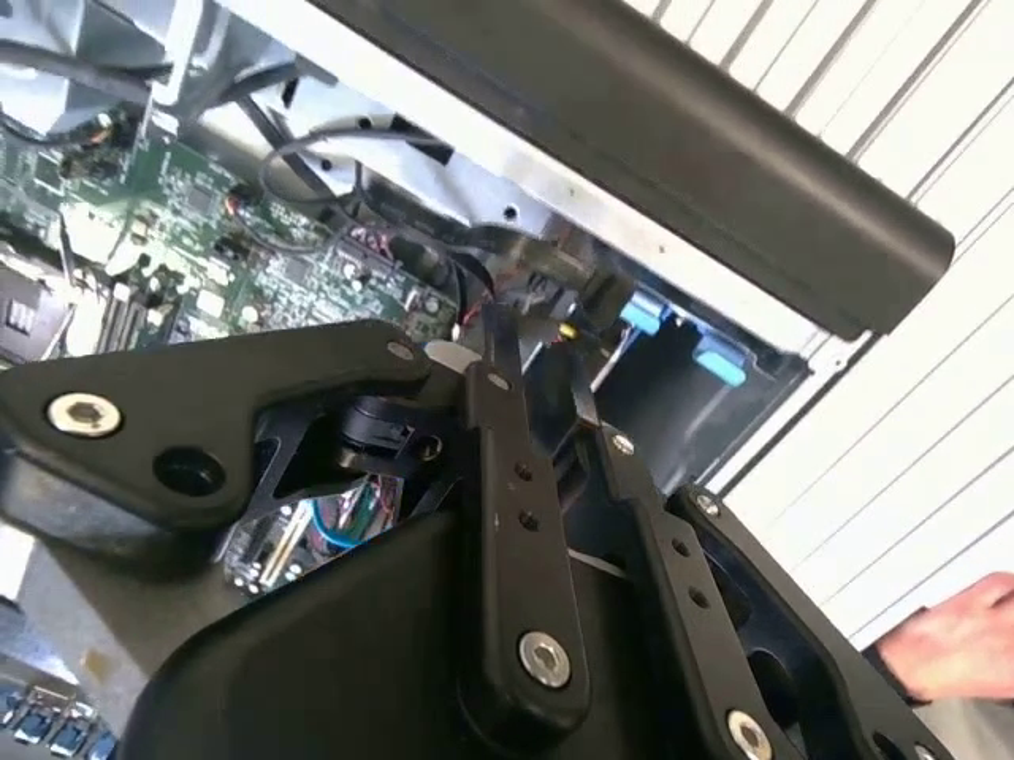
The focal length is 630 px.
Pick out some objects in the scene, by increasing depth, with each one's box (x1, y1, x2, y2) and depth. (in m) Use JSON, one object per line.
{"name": "black cable", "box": [0, 40, 149, 106], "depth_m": 0.192}
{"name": "black cable", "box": [108, 62, 174, 82], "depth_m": 0.200}
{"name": "black cable", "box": [217, 62, 303, 104], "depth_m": 0.204}
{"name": "black cable", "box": [258, 127, 442, 206], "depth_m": 0.226}
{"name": "black cable", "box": [0, 109, 101, 149], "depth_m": 0.310}
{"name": "black cable", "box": [236, 95, 330, 196], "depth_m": 0.312}
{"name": "black cable", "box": [230, 207, 336, 255], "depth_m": 0.327}
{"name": "green circuit board", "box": [0, 141, 456, 348], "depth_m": 0.329}
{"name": "black cable", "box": [105, 173, 143, 263], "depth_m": 0.330}

